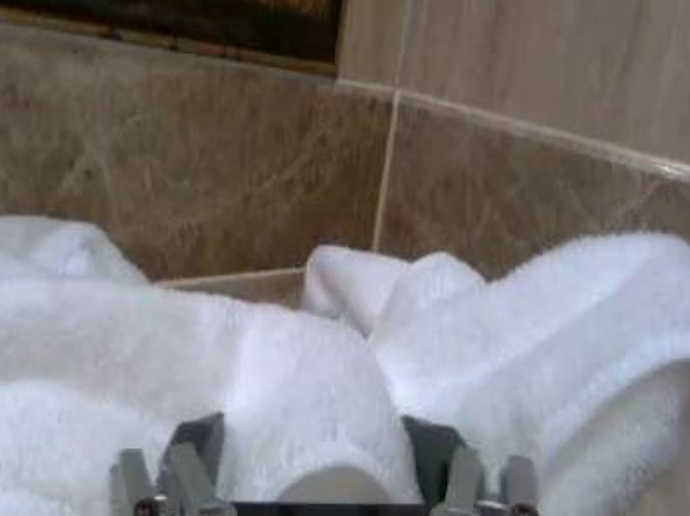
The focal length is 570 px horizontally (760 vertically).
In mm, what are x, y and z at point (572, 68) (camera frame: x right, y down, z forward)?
(153, -97, 402)

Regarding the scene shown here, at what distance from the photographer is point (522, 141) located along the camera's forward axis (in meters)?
0.41

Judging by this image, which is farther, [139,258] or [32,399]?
[139,258]

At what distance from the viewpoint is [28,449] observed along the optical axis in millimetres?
147

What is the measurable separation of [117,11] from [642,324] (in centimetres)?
29.4

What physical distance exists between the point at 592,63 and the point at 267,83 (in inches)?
8.58

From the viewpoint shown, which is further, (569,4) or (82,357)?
(569,4)

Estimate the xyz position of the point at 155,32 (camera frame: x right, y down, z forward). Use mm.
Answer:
(-119, -106, 343)

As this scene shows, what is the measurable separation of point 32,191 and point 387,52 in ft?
0.99

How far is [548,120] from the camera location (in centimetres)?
41.4

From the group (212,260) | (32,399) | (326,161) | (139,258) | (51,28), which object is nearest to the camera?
(32,399)

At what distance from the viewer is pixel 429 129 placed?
0.47 m

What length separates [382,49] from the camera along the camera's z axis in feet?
1.61

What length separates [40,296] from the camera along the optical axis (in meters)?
0.17

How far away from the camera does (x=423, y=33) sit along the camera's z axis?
0.48 meters

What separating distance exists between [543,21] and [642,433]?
30.2 cm

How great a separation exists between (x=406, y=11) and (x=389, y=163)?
3.93 inches

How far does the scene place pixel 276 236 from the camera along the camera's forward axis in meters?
0.43

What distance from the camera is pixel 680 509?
0.595 feet

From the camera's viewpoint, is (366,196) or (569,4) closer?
(569,4)

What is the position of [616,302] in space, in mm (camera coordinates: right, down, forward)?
(84, 10, 187)

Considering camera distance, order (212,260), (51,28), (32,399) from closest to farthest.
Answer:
(32,399) < (51,28) < (212,260)

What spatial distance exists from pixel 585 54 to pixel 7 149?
1.197 ft
